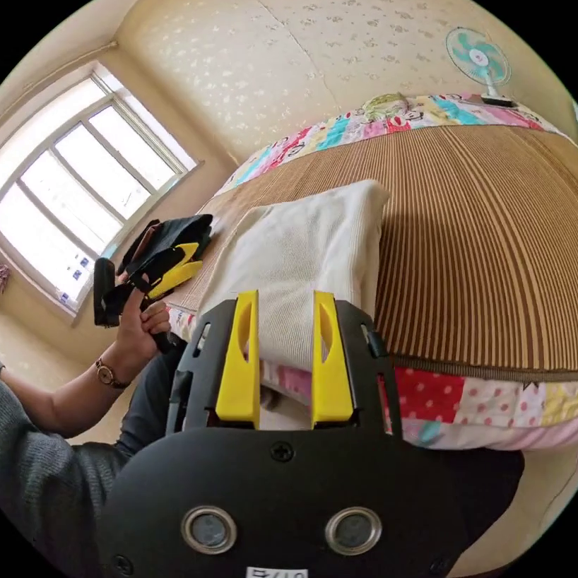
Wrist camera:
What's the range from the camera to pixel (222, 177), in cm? 177.9 centimetres
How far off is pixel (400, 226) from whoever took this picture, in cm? 28.9 centimetres
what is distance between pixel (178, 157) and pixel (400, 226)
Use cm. 219.1 centimetres
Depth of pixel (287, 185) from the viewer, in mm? 648 millimetres
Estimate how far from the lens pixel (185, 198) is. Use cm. 153.9 centimetres
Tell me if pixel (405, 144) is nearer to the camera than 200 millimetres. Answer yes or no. no
